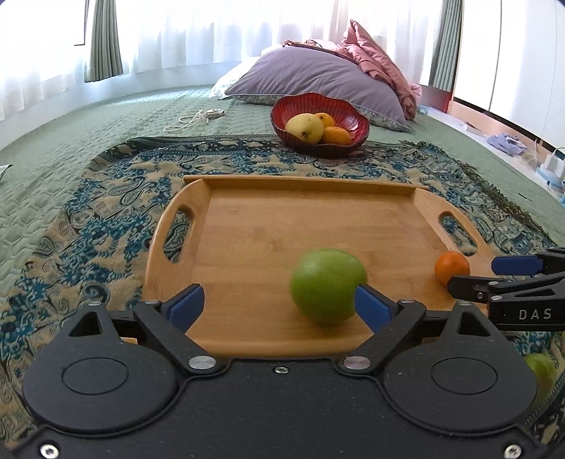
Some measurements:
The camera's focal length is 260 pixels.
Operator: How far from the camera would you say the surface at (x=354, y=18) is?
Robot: Its depth is about 48.1 in.
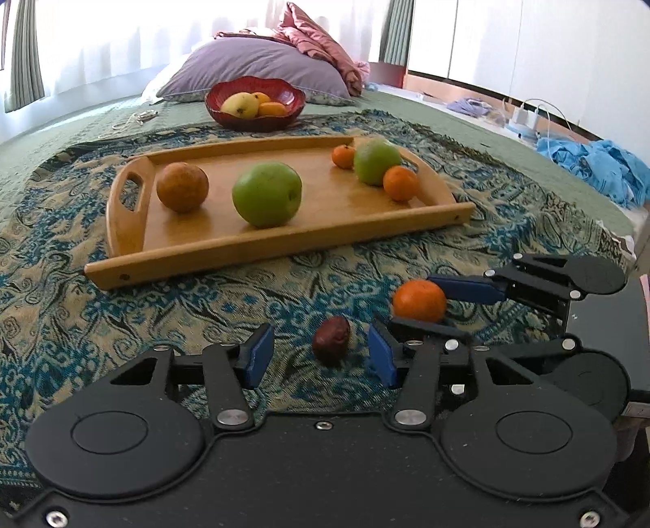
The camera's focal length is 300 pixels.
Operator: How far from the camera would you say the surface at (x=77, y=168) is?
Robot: Its depth is about 14.7 in.
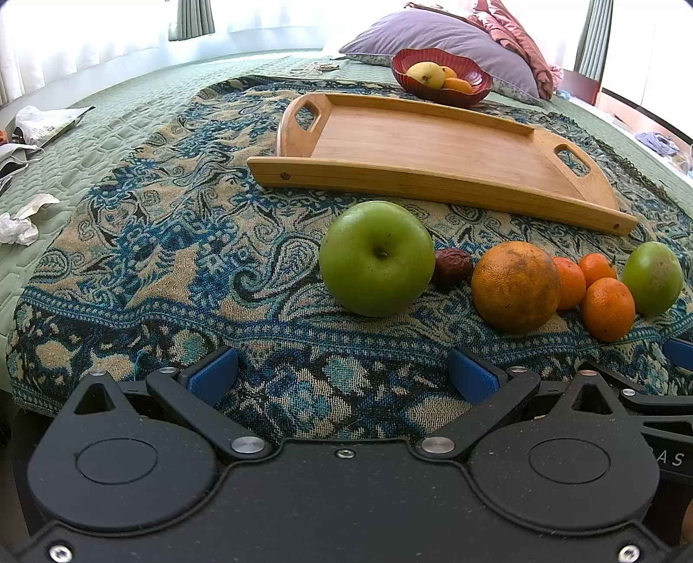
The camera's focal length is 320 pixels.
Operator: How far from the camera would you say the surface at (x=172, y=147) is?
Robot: Its depth is about 13.0 in.
